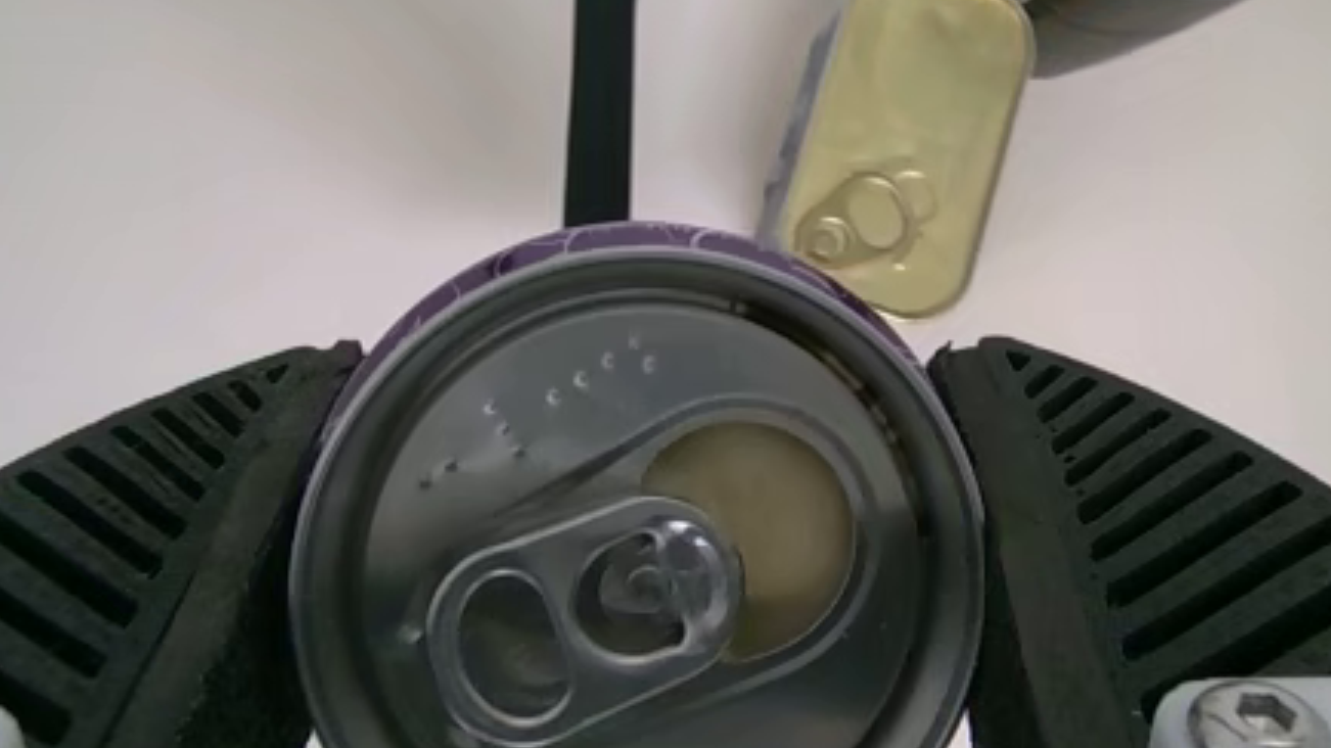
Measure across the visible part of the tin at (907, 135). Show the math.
Physical size ≈ 5.9 cm
Edge pixels: (798, 102), (1001, 163)
Size in pixels = √((1001 - 798)² + (163 - 102)²) = 212 px
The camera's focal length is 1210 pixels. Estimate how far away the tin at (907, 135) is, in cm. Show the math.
Depth = focal length × physical size / size in pixels = 1210 × 5.9 / 212 = 33.7 cm
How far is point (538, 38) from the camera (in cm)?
36.0
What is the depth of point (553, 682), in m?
0.09
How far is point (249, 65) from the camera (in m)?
0.34
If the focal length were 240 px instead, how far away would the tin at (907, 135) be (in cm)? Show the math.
Depth = focal length × physical size / size in pixels = 240 × 5.9 / 212 = 6.7 cm
